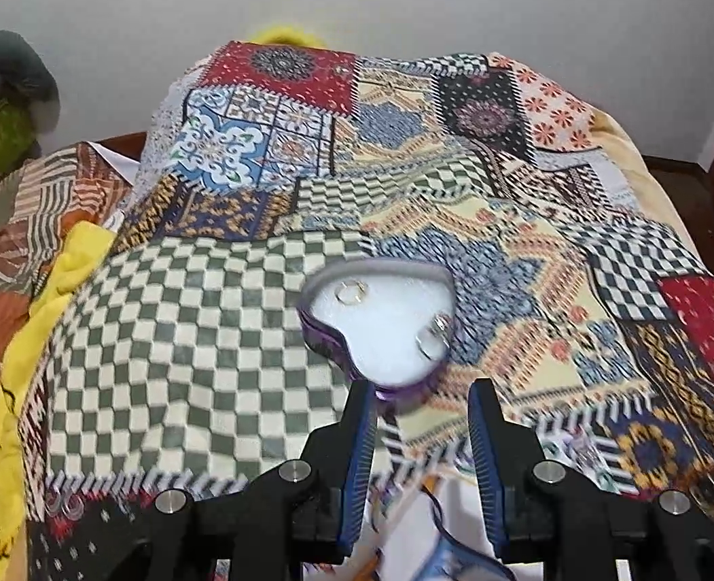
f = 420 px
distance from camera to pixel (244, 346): 26.7 cm
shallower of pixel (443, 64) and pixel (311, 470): Pixel (311, 470)
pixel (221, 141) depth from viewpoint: 47.7 cm
